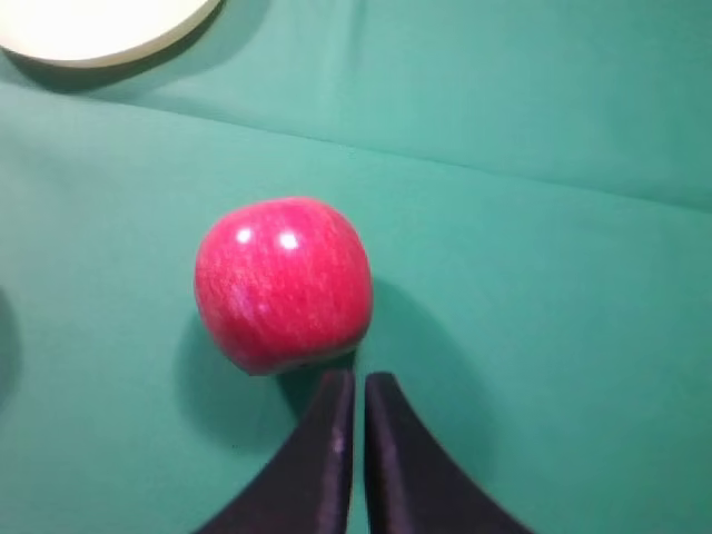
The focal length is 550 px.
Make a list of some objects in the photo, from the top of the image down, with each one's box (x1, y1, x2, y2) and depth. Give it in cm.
white plate: [0, 0, 220, 67], 35.2 cm
red apple: [195, 197, 373, 375], 21.2 cm

